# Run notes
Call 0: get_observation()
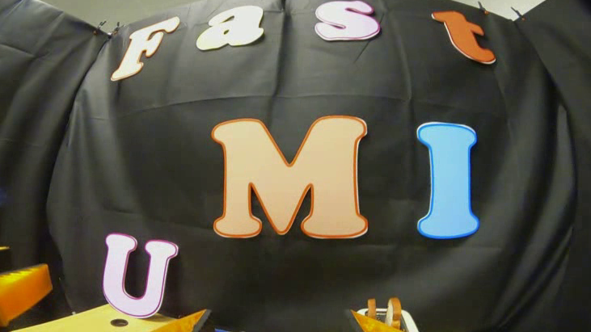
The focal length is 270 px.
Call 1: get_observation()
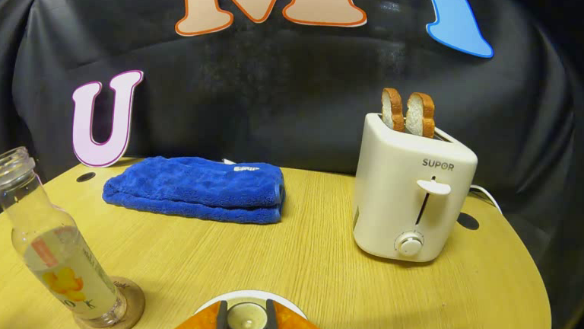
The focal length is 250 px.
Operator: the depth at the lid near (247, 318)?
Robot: Approximately 11.0cm
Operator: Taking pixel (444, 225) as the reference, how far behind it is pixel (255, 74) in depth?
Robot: Approximately 25.3cm
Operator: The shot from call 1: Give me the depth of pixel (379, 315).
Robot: Approximately 19.6cm
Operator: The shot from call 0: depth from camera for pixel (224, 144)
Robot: Approximately 66.4cm
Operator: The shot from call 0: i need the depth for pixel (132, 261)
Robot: Approximately 66.6cm
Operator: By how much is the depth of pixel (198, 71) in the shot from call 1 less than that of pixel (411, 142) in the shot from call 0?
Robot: 9.7cm
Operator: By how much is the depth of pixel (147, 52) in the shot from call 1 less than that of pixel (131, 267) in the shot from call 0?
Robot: 17.9cm
